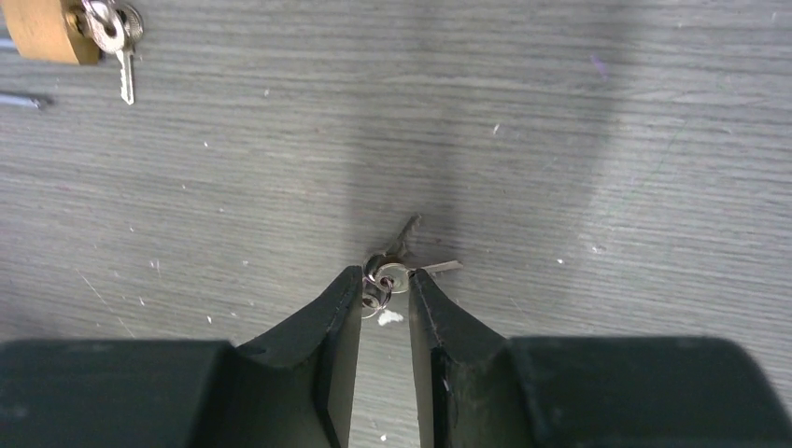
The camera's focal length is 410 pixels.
How far do I need to slide sideways to line up with the brass padlock? (Unit: cm) Round it. left by 12 centimetres
how far in front of the tool tip is the brass padlock, along the approach
(Unit: cm) Round it. 6 centimetres
